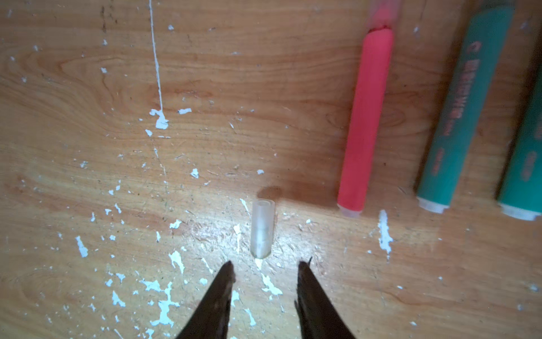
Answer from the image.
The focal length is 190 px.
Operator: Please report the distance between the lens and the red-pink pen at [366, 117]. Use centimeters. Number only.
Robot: 10.7
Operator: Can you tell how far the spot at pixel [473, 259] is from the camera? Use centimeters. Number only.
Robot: 12.0
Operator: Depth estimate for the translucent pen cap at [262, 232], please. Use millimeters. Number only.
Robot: 128
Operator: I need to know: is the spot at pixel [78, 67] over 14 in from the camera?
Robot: No
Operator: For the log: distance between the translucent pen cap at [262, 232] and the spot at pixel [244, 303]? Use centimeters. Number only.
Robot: 6.9
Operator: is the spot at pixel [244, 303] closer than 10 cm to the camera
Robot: No
